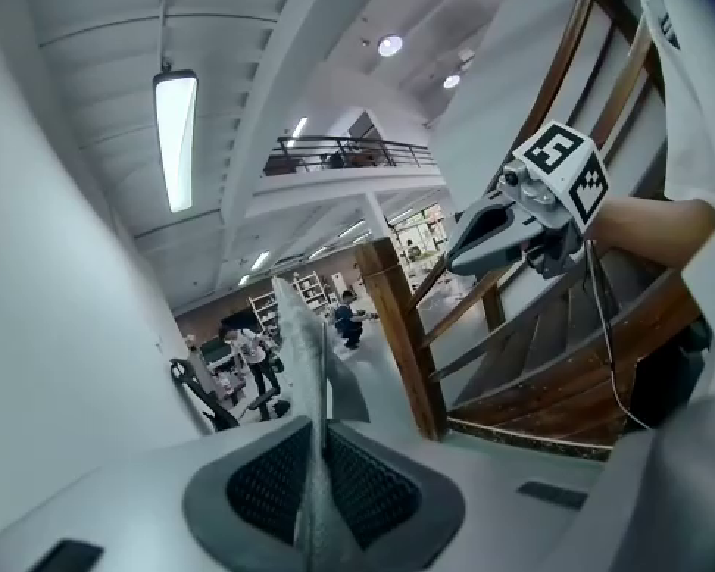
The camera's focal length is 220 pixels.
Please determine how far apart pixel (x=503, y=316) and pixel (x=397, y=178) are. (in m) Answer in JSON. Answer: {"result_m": 3.589}
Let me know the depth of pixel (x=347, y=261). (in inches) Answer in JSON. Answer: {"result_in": 221.0}
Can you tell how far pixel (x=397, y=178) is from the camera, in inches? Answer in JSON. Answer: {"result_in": 181.1}
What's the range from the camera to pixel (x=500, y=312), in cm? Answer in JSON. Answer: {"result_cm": 214.3}
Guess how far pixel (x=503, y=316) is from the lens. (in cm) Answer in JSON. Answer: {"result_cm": 216.0}
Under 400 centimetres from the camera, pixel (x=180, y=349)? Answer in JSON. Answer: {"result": true}
